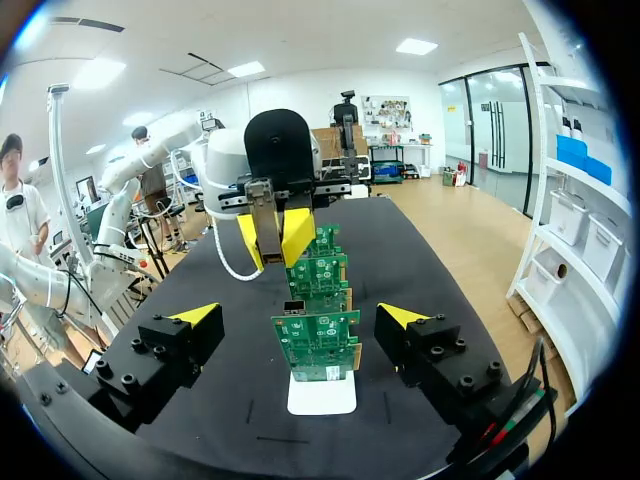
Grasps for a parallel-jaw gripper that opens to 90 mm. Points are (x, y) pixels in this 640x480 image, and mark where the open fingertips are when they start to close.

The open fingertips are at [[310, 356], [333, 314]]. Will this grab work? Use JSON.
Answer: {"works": true}

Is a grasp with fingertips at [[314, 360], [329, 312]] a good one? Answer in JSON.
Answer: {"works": true}

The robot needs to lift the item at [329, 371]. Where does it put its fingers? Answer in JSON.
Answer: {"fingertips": [[271, 332], [367, 327]]}

